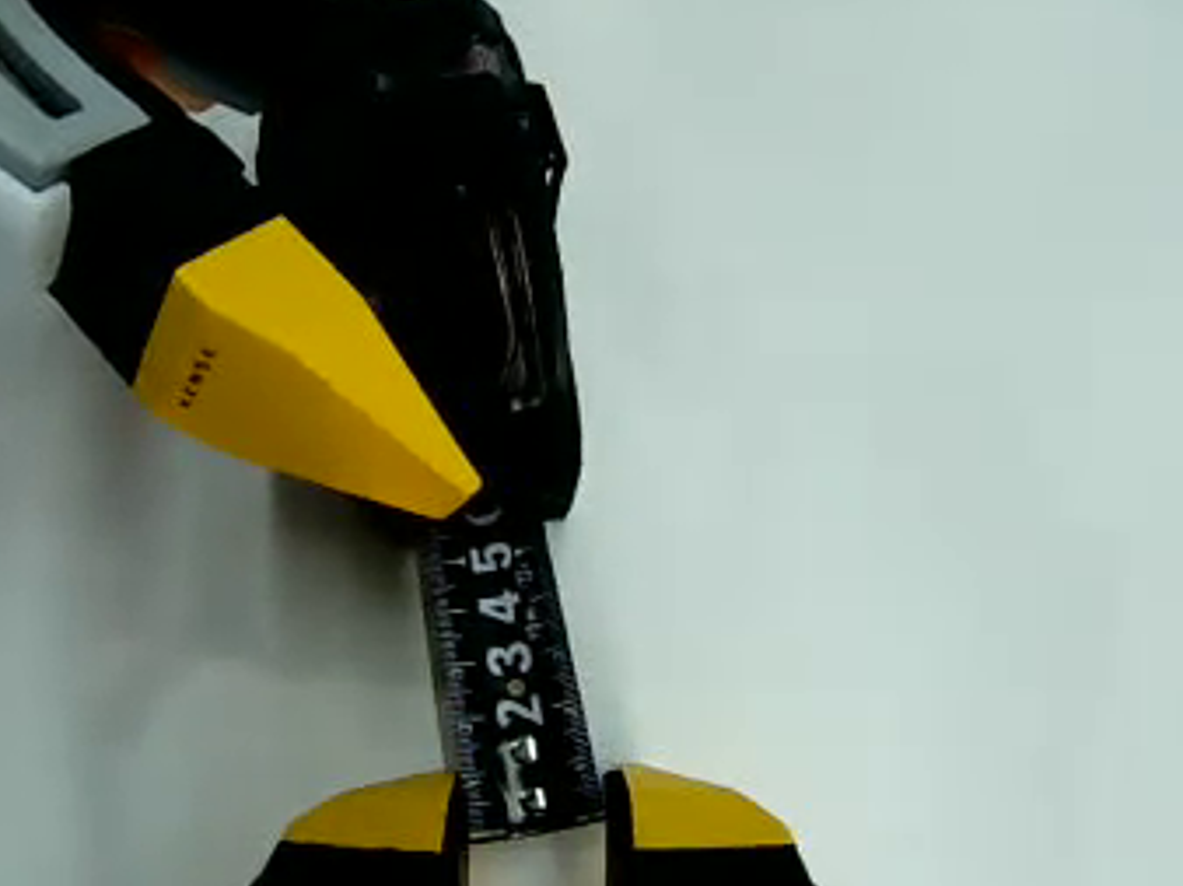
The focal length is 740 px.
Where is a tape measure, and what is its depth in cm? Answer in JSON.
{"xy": [512, 712], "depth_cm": 11.0}
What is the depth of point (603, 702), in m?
0.13
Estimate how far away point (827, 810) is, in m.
0.12
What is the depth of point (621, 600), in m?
0.14
